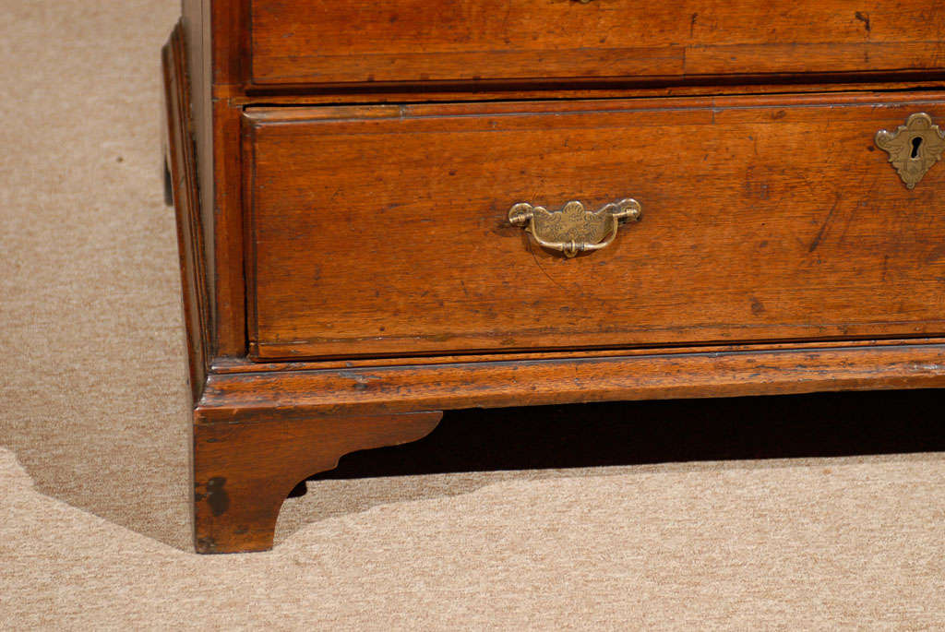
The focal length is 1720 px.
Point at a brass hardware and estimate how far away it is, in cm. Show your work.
Position in the image: (575, 224)
Edge pixels: (509, 221), (639, 219)
Span in pixels = sqrt((639 - 509)**2 + (221 - 219)**2) = 130 px
Physical span ~ 11.0 cm
Distance from the camera = focal length * physical span / span in pixels = 1720 * 11.0 / 130 = 145.5 cm
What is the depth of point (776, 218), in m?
1.484
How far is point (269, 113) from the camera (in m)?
1.397
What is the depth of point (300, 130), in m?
1.402
